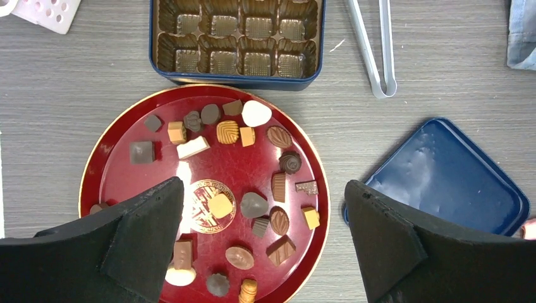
Query: I'm aiming for the plate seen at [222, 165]: left or right from here?
Result: Left.
Query: How far do the fingertips need to slide left or right to match up with the chocolate? Measure in inches.
Result: Left: 0.5 inches.
Query: The plate: how far in front of the fingers, along the direction the hand points? Measure in inches.
Result: ~5.1 inches.
